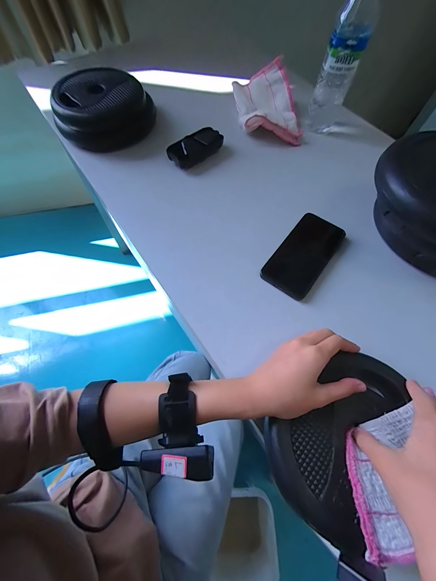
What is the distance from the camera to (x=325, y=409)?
0.857ft

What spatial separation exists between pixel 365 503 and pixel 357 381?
0.342 feet

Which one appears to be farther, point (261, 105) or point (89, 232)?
point (89, 232)

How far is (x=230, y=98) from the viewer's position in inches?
23.27

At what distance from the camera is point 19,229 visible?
1332 millimetres

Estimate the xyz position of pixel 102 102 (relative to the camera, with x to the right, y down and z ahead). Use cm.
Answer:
(-20.7, -33.7, 44.5)

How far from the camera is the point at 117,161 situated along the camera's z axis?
0.51 meters

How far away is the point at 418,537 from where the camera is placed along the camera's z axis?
153 mm

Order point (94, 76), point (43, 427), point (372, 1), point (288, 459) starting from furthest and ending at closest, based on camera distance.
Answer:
1. point (94, 76)
2. point (372, 1)
3. point (288, 459)
4. point (43, 427)

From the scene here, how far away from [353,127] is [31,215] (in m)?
1.54

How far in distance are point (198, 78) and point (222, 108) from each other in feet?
0.36

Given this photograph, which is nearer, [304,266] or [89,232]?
[304,266]

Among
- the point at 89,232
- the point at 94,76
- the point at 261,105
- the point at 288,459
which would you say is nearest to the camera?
the point at 288,459

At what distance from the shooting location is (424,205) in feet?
0.95

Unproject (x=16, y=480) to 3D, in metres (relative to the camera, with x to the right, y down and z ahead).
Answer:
(-0.168, 0.158, 0.206)

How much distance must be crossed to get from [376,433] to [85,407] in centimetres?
28.6

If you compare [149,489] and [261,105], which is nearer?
[149,489]

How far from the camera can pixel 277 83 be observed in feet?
1.75

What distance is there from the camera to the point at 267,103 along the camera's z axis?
542 millimetres

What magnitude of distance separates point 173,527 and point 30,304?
43.28 inches

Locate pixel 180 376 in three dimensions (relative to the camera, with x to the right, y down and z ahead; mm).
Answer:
(-38, 86, 249)

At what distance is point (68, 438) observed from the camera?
229 mm

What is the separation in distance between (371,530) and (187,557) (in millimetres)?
328
